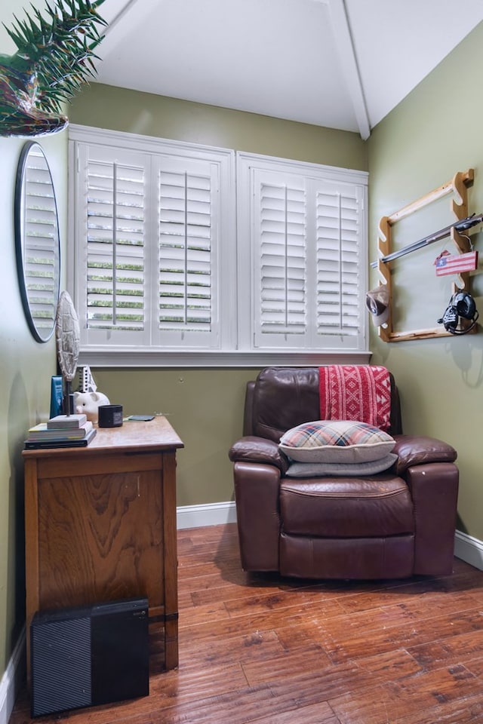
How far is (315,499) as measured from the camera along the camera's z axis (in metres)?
1.79

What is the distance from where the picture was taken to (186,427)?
2533mm

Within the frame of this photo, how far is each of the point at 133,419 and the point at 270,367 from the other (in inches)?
39.6

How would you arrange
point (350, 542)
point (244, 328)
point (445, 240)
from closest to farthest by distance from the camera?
point (350, 542) → point (445, 240) → point (244, 328)

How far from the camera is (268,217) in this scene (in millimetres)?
2705

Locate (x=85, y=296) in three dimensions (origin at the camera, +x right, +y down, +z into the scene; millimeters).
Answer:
(-952, -403, 2355)

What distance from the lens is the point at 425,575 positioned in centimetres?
192

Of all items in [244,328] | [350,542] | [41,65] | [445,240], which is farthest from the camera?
[244,328]

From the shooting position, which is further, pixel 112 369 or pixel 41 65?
pixel 112 369

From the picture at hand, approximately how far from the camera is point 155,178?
2.49 m

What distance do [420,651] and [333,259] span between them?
232cm

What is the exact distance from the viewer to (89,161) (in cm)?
237

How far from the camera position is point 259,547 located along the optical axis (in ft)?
5.95

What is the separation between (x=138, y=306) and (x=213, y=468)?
1174 mm

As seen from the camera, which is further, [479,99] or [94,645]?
[479,99]

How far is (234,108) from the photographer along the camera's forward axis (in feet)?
8.73

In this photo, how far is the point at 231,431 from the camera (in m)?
2.62

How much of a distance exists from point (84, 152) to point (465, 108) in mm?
2204

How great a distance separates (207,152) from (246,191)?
14.1 inches

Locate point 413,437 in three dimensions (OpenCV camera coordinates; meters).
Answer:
(0.95, 0.42, 2.13)

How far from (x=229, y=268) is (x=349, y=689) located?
7.33 feet

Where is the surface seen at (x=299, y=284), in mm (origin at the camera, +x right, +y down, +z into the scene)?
(422, -558, 2783)

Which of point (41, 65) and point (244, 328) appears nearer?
point (41, 65)
